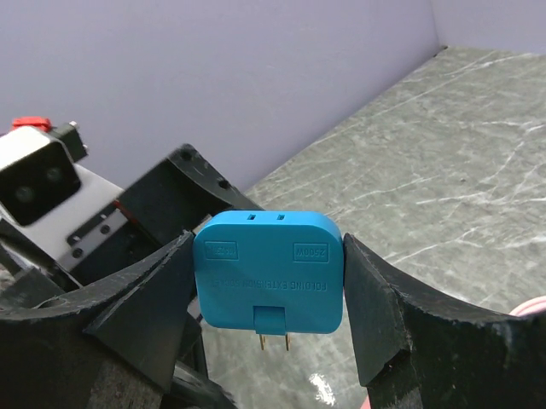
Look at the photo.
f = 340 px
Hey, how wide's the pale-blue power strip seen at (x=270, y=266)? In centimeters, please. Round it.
6
